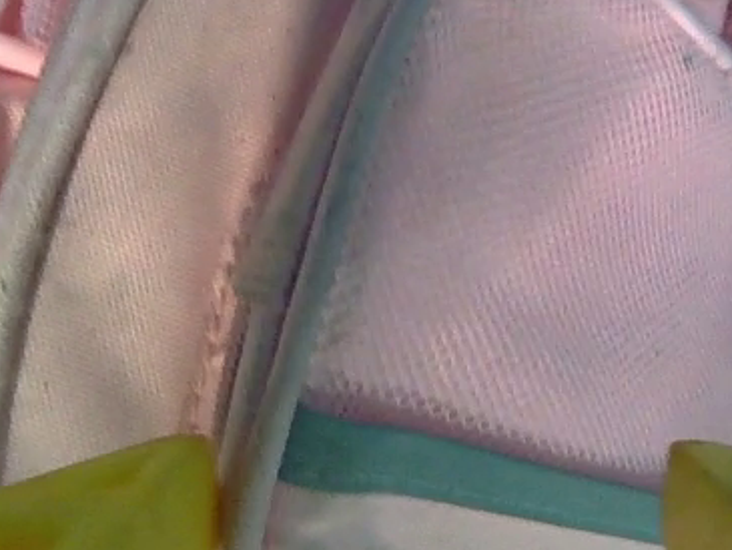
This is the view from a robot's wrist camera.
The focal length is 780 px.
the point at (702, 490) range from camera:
3.2 inches
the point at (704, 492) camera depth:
3.2 inches
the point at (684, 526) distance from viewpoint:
3.4 inches
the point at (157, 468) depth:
3.4 inches
